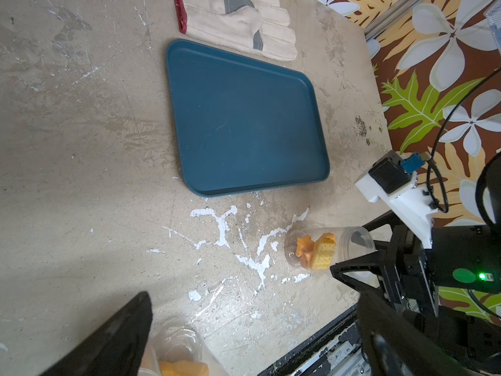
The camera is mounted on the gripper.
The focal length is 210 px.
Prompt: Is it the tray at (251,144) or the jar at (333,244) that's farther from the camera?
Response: The tray.

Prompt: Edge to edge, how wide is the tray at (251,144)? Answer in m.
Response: 0.220 m.

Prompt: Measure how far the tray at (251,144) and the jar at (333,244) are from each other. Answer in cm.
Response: 19.3 cm.

